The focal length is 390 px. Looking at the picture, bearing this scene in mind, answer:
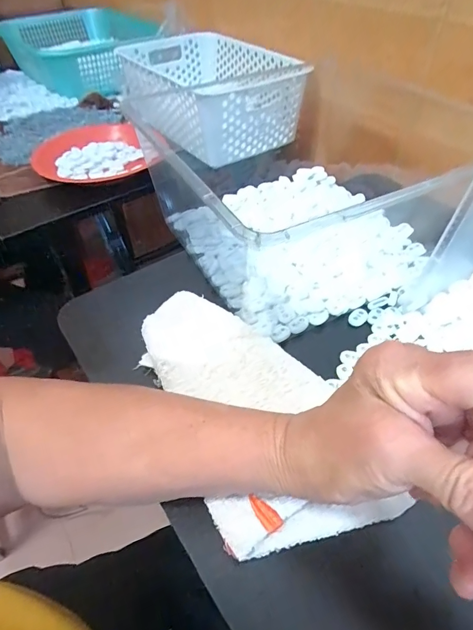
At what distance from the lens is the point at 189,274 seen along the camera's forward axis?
438mm

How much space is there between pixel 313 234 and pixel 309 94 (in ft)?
1.030

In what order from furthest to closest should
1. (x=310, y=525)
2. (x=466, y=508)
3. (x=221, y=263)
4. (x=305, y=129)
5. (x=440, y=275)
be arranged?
(x=305, y=129)
(x=221, y=263)
(x=440, y=275)
(x=310, y=525)
(x=466, y=508)

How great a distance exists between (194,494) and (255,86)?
532 millimetres

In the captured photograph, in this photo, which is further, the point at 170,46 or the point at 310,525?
the point at 170,46

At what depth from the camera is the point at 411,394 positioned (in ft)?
0.547

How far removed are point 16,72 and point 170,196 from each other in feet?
1.930

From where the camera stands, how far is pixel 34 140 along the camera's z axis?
655mm

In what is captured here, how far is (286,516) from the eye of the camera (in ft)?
0.825

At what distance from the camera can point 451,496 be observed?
155 mm

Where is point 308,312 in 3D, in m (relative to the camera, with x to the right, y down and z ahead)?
(0.071, -0.003, 0.385)

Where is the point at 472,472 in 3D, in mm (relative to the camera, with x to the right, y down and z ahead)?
(95, 63, 155)

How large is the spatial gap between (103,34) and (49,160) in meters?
0.627

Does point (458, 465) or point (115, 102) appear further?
point (115, 102)

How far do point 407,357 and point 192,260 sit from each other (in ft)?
1.020

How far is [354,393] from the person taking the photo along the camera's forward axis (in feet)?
0.586

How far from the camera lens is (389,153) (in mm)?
644

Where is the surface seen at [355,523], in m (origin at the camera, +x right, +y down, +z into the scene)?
(0.078, 0.137, 0.253)

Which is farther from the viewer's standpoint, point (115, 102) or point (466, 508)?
point (115, 102)

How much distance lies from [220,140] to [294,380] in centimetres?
42.0

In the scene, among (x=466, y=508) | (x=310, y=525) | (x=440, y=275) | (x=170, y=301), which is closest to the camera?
(x=466, y=508)

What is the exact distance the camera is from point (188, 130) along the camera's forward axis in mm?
629

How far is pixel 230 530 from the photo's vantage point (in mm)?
245
